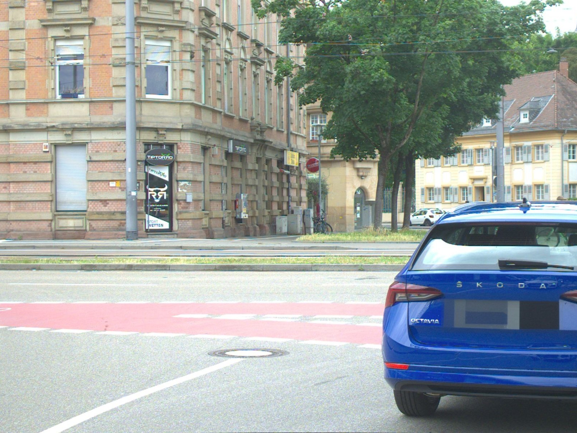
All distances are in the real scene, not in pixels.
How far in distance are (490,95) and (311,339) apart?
42.6 m

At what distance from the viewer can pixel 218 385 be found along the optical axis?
32.8 ft

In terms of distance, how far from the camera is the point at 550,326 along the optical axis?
22.5ft

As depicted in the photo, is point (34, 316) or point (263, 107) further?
point (263, 107)

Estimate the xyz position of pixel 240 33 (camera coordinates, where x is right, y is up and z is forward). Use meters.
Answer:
(-1.95, 7.43, 50.52)

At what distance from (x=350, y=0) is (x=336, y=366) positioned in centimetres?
3516

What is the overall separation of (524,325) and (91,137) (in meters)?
37.4

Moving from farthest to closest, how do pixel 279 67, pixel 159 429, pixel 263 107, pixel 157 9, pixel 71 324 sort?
pixel 279 67
pixel 263 107
pixel 157 9
pixel 71 324
pixel 159 429

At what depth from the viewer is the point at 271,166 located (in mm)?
56201

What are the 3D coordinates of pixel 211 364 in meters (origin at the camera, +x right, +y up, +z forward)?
(-0.70, -1.35, 11.30)

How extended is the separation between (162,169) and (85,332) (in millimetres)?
29553

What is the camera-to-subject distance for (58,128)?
43593 mm

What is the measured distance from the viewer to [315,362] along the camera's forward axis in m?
11.3

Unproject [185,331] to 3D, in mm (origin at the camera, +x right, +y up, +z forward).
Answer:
(-1179, -1307, 14231)

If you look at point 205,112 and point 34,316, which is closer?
point 34,316

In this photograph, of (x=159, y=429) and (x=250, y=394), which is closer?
(x=159, y=429)

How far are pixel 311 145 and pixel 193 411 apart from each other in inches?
2212

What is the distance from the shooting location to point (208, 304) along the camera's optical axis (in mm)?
17669

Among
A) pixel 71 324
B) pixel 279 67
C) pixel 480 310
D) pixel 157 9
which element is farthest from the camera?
pixel 279 67

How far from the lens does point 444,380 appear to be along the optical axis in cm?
715

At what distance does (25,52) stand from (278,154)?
16829 millimetres

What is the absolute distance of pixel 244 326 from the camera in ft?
47.6

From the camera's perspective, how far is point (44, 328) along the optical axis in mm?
15070
